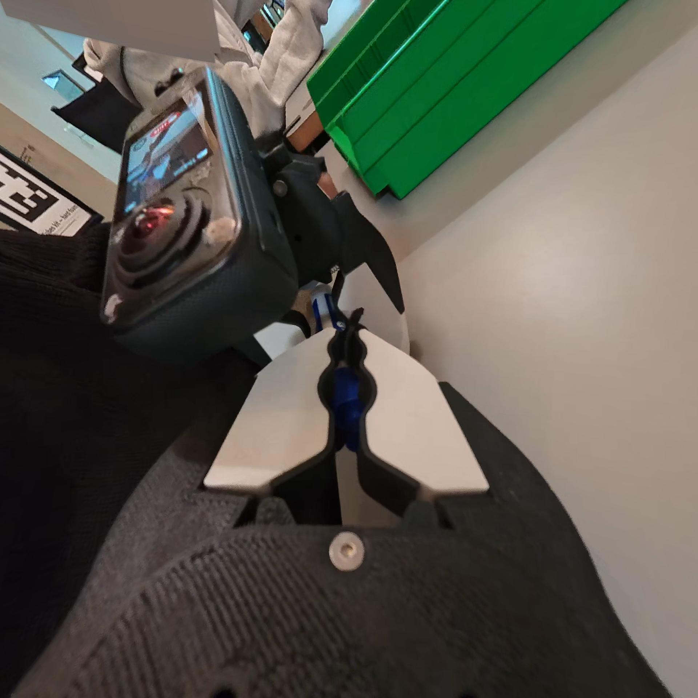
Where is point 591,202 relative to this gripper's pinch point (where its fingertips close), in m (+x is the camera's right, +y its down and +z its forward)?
(0.153, -0.085, 0.039)

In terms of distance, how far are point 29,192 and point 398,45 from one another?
3.012 feet

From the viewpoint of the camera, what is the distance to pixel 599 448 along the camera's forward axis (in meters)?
0.133

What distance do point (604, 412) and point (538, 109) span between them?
259mm

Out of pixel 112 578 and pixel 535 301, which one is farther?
pixel 535 301

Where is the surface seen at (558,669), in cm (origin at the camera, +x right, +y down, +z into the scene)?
(2.8, 4.3, 3.9)

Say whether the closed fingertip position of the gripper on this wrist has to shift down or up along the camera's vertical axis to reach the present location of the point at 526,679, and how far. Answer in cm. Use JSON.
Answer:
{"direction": "down", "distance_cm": 5.0}

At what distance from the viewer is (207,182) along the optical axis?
0.241ft

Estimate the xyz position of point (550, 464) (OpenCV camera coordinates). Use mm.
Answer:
(97, 55, 141)

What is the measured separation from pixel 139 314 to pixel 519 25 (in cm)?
34.1

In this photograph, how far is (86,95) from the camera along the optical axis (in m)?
0.813

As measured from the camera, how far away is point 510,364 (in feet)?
0.565

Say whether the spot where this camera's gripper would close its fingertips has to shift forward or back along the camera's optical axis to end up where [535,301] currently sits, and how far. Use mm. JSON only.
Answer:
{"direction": "forward", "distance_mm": 34}

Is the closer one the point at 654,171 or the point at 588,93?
the point at 654,171

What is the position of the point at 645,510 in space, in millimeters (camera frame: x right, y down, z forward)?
(118, 64, 116)

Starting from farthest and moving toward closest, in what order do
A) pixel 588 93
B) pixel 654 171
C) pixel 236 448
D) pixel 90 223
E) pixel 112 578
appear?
pixel 90 223 → pixel 588 93 → pixel 654 171 → pixel 236 448 → pixel 112 578

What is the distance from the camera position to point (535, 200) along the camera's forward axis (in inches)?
8.29

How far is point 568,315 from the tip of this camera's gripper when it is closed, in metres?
0.126

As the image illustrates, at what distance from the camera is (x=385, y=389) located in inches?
3.67

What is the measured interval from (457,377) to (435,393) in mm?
105

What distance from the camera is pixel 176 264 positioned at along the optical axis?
64 millimetres

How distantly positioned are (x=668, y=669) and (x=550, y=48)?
0.391 m

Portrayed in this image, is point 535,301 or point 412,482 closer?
point 412,482

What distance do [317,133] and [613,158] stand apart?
0.500m

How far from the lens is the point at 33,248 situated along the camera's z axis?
0.269m

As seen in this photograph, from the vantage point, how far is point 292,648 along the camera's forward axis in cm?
4.0

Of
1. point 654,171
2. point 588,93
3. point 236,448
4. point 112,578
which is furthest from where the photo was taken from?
point 588,93
